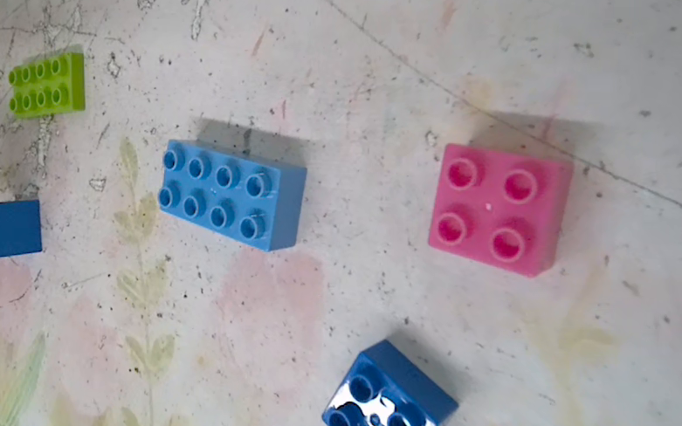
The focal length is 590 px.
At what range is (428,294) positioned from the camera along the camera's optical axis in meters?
0.226

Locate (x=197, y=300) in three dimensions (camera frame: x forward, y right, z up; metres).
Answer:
(0.281, -0.070, -0.040)

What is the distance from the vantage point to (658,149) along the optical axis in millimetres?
192

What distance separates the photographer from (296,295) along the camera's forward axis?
253mm

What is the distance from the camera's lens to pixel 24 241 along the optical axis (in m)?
0.332

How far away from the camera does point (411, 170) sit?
0.741 feet

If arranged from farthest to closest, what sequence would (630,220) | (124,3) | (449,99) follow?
(124,3) → (449,99) → (630,220)

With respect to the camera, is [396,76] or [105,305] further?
[105,305]

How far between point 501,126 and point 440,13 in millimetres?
42

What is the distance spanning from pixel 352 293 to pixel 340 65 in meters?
0.084

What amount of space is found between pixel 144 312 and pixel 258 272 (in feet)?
0.263

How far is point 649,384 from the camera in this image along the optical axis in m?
0.198

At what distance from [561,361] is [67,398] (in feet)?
0.897

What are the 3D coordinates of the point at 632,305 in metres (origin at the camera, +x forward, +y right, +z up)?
(0.198, 0.079, -0.024)

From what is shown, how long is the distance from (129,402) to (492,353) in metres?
0.194

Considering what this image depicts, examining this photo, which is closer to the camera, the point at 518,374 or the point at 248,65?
the point at 518,374

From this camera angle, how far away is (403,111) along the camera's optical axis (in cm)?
22.5

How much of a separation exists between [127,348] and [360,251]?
5.97 inches

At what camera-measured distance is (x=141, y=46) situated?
28.8 centimetres

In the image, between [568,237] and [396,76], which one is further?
[396,76]

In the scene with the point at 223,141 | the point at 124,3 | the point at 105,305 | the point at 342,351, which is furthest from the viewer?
the point at 105,305

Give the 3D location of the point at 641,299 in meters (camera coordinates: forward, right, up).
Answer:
(0.197, 0.081, -0.022)

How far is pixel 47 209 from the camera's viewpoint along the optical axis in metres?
0.339
